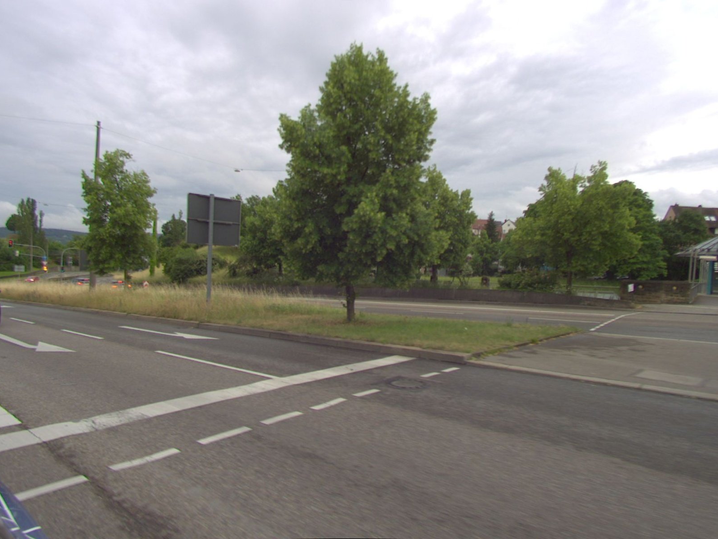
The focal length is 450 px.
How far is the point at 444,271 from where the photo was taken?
38.0m

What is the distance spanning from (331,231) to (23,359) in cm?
790

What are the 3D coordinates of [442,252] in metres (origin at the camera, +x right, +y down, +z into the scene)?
(2.62, -0.53, 14.12)

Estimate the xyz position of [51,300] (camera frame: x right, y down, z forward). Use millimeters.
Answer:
(-18016, 1784, 25856)

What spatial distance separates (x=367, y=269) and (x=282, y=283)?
107 feet

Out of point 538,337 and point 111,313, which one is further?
point 111,313

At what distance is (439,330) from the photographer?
1334 centimetres

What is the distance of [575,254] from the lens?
1137 inches

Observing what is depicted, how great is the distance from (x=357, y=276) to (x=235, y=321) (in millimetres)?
5172

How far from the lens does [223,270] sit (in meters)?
61.8

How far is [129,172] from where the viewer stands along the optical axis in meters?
24.8

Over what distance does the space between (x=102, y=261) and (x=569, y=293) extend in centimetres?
2773

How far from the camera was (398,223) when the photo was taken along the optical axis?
11.8m

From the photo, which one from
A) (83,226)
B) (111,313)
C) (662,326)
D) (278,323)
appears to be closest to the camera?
(278,323)

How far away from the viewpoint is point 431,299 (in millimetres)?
34418

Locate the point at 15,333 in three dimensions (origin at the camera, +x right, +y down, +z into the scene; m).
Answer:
(-10.04, 1.81, 12.89)

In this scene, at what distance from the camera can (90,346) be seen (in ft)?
33.8

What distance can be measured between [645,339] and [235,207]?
1486cm

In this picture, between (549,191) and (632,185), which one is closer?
(632,185)

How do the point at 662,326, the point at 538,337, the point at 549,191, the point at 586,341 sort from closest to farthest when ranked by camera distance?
the point at 538,337 < the point at 586,341 < the point at 662,326 < the point at 549,191

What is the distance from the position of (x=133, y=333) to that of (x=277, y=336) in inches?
191

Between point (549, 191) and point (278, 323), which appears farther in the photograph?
point (549, 191)

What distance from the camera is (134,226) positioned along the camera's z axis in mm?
23408
